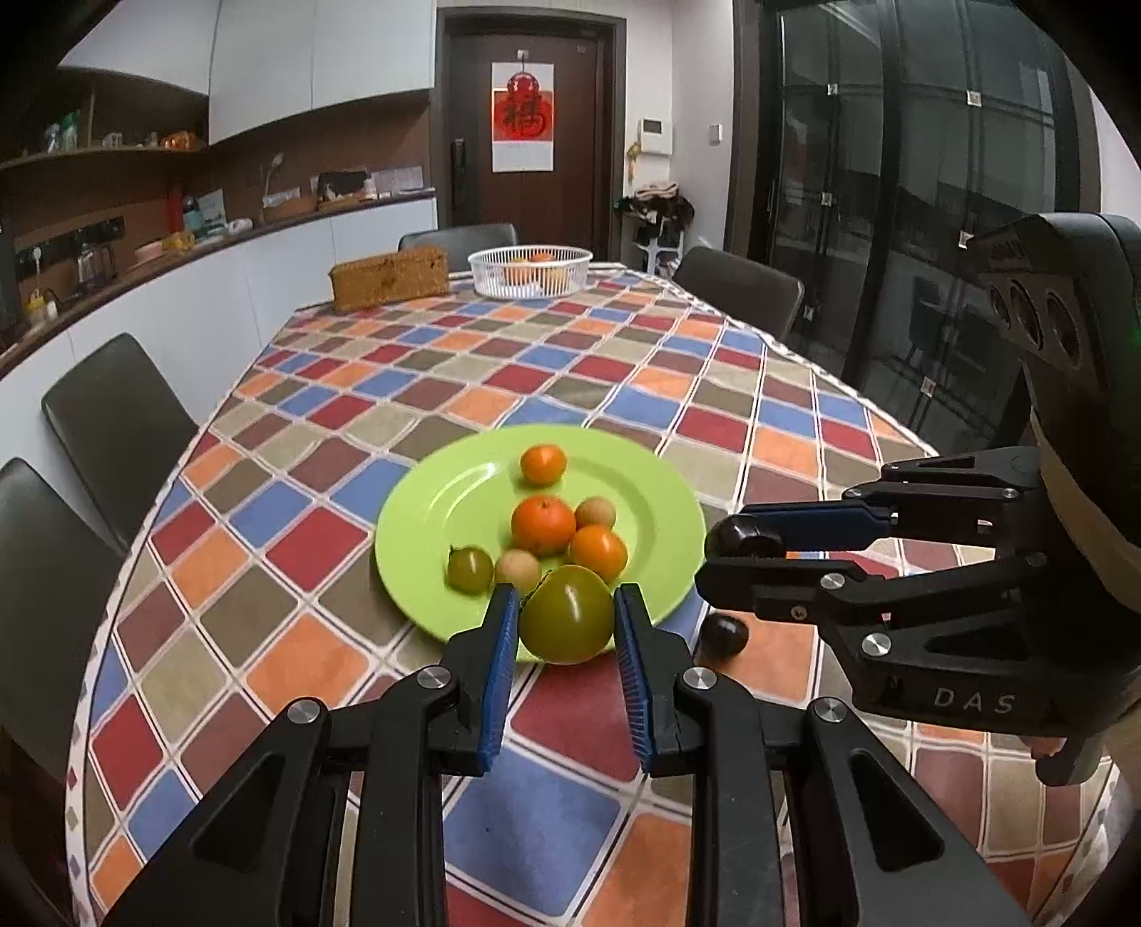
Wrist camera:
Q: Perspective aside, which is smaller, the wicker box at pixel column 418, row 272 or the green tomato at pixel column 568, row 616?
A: The green tomato.
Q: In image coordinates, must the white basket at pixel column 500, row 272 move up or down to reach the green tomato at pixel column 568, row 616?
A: Down.
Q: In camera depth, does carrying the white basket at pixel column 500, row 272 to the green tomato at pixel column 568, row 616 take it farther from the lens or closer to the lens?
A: Closer.
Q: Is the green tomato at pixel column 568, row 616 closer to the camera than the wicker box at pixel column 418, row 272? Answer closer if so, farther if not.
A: Closer.
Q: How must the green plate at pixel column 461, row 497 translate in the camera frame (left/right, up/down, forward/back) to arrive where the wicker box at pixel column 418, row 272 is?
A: 23.0 cm left / 45.4 cm up / 47.9 cm forward.
